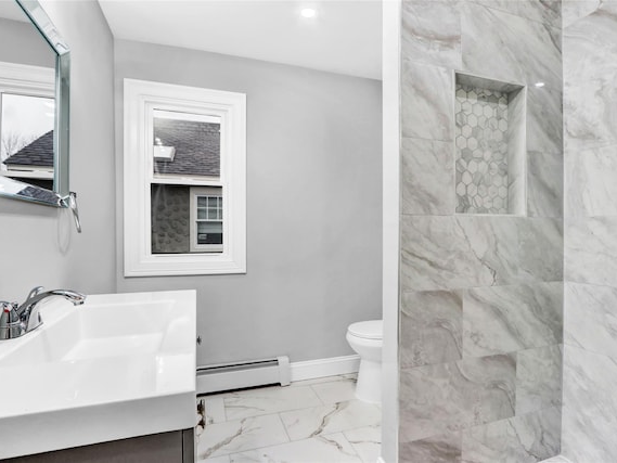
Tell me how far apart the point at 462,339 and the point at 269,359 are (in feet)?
5.13

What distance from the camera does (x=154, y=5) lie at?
195cm

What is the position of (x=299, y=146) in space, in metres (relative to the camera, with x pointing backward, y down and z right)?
(-2.61, -0.68, -0.07)

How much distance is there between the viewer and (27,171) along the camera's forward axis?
3.68 feet

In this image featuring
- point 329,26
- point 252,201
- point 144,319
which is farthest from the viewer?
point 252,201

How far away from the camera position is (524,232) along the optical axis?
150 cm

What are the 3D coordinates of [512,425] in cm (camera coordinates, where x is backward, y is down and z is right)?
(-148, 90, 95)

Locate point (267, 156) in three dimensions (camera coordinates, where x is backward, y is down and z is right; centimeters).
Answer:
(-254, -58, -32)

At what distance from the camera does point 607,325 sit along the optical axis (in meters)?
1.39

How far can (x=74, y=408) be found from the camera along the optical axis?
54cm

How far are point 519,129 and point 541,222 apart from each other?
46cm

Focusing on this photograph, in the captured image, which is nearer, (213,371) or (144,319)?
(144,319)

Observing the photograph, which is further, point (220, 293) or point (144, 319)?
point (220, 293)

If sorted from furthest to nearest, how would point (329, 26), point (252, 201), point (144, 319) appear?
point (252, 201)
point (329, 26)
point (144, 319)

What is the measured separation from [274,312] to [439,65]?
1974mm

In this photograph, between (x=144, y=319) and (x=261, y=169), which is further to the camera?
(x=261, y=169)

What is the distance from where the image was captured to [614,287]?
4.48 feet

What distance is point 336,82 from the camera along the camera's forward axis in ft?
8.90

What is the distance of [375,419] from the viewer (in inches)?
78.5

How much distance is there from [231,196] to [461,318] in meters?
1.77

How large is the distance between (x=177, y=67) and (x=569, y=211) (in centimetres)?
260

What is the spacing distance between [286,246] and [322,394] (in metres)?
1.11

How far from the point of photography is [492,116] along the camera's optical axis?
61.0 inches
